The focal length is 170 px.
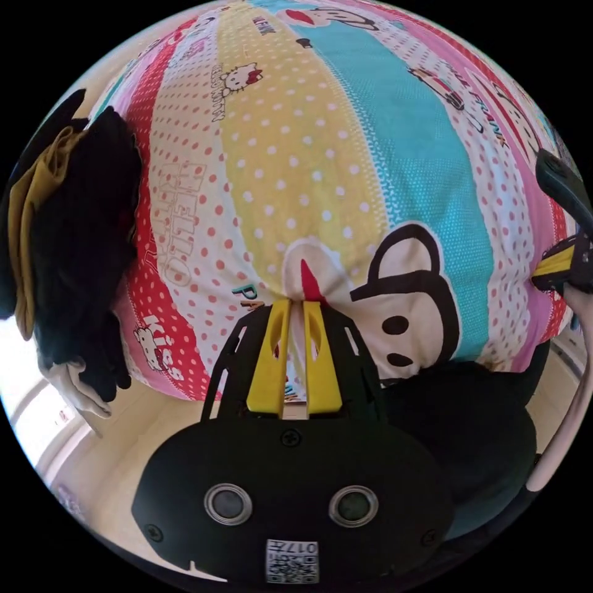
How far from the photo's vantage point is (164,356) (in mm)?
215

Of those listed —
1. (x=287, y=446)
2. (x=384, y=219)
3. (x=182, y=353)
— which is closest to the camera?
(x=287, y=446)

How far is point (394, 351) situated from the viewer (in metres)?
0.14

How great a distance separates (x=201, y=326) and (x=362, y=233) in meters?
0.18

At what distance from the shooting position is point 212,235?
0.14 m

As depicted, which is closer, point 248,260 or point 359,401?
point 359,401

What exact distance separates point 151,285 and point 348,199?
0.791 ft

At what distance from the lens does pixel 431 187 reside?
0.325 feet

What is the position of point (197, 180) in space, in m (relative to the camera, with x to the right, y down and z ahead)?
(-0.100, -0.120, 0.127)

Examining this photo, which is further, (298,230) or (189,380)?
(189,380)

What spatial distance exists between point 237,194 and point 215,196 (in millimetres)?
23

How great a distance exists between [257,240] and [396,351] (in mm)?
158

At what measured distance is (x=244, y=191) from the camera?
12.6 centimetres

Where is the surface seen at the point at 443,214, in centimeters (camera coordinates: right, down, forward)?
(11.9, -7.3, 10.3)

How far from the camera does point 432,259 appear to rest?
0.11m

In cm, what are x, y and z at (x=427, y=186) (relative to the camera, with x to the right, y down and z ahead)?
(10.4, -9.5, 9.9)

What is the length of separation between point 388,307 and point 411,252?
4.9 centimetres

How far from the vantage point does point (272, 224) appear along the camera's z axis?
13.1 cm

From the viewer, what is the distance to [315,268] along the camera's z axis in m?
0.14

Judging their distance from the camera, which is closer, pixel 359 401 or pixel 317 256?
pixel 359 401

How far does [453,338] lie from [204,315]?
0.25m

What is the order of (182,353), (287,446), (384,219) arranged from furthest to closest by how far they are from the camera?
(182,353)
(384,219)
(287,446)

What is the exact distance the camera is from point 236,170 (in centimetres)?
12.0
